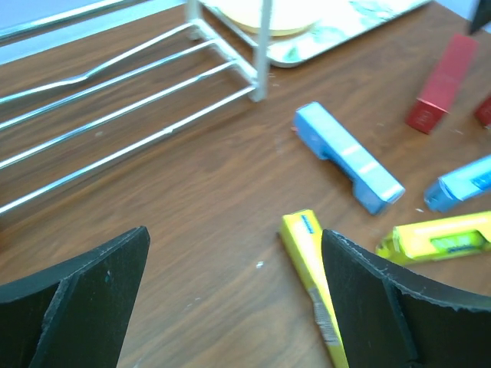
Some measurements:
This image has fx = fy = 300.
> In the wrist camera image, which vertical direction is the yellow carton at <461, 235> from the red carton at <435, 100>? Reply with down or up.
Down.
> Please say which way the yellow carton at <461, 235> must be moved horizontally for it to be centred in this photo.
Left.
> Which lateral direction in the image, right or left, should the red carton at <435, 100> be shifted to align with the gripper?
Left.
